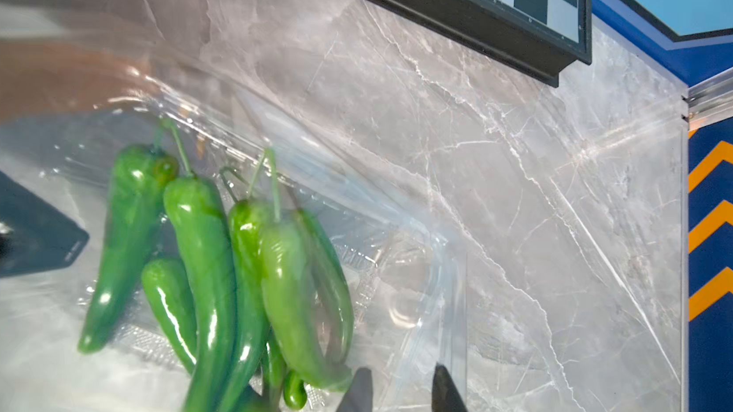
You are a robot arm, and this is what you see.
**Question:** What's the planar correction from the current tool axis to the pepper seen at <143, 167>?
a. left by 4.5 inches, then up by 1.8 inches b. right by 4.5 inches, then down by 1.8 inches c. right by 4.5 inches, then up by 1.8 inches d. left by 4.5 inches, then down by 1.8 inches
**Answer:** a. left by 4.5 inches, then up by 1.8 inches

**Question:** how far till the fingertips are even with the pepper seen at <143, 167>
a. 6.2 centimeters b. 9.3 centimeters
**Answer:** a. 6.2 centimeters

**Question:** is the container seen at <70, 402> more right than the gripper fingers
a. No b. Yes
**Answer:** a. No

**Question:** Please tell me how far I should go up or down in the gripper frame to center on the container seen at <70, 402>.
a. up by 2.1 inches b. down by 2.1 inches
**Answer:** b. down by 2.1 inches

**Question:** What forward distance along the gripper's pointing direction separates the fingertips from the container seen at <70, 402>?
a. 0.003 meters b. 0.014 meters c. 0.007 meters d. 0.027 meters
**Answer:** d. 0.027 meters

